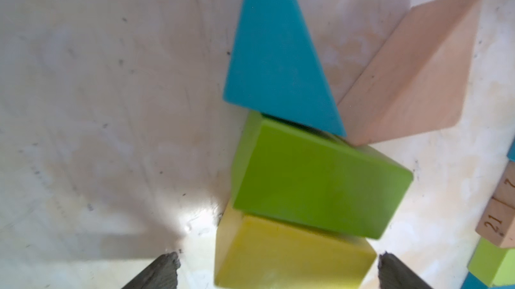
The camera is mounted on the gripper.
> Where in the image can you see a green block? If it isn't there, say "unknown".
(320, 178)
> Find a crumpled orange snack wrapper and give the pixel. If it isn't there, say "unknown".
unknown
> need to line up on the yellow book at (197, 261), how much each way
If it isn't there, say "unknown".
unknown
